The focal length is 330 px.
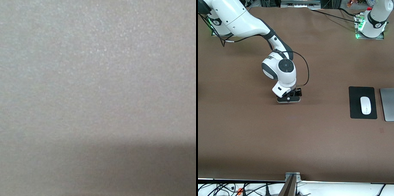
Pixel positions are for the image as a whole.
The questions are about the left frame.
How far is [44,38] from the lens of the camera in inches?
6.11

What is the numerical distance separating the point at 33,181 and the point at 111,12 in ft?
0.271

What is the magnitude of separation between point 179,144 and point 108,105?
0.117ft

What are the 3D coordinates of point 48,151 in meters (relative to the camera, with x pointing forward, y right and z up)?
(0.154, -0.021, -0.024)

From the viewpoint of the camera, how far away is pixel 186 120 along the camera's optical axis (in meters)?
0.142

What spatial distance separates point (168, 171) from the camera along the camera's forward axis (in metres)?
0.143

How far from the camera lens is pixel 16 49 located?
0.517 ft

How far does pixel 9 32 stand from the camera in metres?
0.158

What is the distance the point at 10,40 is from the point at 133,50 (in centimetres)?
5.5

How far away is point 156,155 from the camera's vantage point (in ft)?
0.474

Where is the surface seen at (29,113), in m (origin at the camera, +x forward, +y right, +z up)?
(0.156, -0.029, -0.007)

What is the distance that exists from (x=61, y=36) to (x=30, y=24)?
15mm

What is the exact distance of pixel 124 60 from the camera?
14.8cm

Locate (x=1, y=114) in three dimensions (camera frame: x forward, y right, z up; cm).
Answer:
(15.9, -4.2, -0.8)

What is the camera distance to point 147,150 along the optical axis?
0.476 feet

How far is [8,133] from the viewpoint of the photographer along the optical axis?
6.21 inches

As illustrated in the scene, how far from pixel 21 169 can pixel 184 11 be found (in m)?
0.101

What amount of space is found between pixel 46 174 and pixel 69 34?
0.206ft
